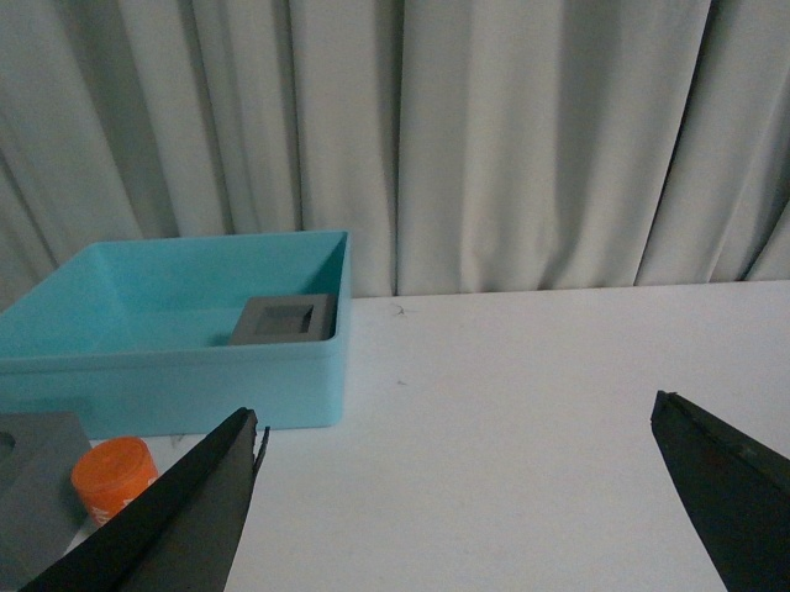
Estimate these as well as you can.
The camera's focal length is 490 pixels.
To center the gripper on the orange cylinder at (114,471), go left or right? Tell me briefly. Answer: The orange cylinder at (114,471)? left.
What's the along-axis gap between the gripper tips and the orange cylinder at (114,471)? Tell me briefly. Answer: Still 14.1 centimeters.
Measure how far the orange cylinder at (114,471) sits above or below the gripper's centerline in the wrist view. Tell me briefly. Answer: Jog 18.3 centimeters down.
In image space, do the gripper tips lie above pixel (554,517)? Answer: Yes.
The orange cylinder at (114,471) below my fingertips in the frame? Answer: Yes.
